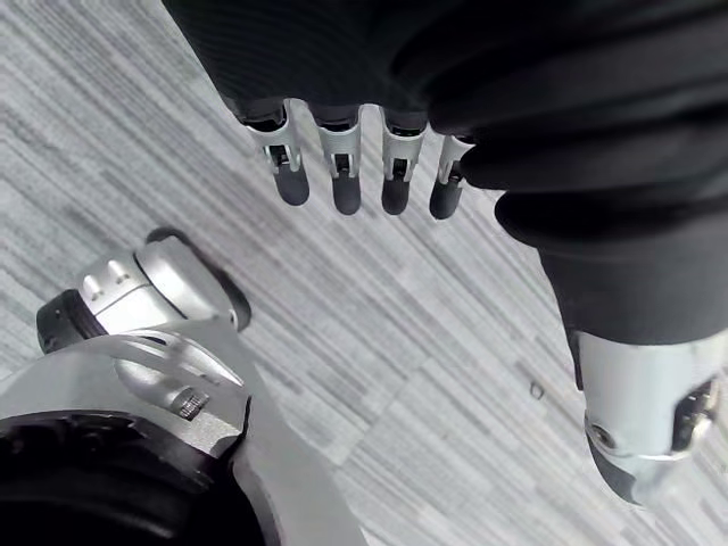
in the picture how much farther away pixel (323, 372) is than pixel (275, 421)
With pixel (275, 421) set to zero depth, pixel (323, 372) sits at 0.398 metres.

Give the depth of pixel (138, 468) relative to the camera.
The estimated depth of pixel (138, 468) from the camera is 0.123 metres.

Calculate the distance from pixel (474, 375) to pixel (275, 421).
In the real scene, pixel (474, 375) and pixel (275, 421) are separated by 0.559 metres, point to point.

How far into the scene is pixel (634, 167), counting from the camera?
From the lens, pixel (634, 167) is about 0.055 metres away.

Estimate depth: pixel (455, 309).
Pixel (455, 309) has a depth from the camera of 0.681 metres.

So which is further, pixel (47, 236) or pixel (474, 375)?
In terms of distance to the camera, between pixel (47, 236) and pixel (474, 375) the larger belongs to pixel (474, 375).

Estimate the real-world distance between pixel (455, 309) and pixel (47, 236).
The Euclidean distance from pixel (455, 309) to pixel (47, 236) measures 0.669 metres.

